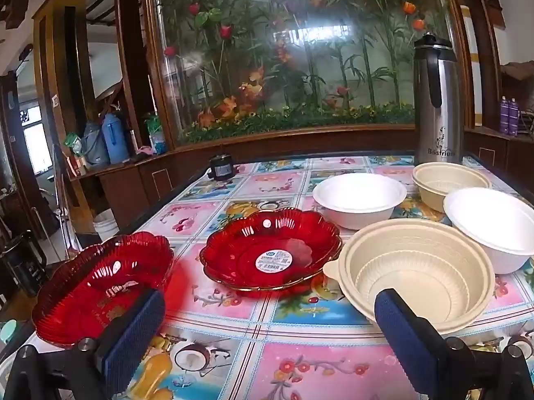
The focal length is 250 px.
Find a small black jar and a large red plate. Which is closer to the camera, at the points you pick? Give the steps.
Small black jar: at (220, 166), depth ≈ 60.8 cm
Large red plate: at (101, 287), depth ≈ 28.1 cm
Depths: 28.1 < 60.8
Answer: large red plate
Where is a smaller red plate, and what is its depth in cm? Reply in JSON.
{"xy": [270, 250], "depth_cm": 31.4}
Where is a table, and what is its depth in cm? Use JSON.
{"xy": [303, 385], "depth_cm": 15.1}
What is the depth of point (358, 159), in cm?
60.1
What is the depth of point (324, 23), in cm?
101.7
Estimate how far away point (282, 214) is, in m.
0.340
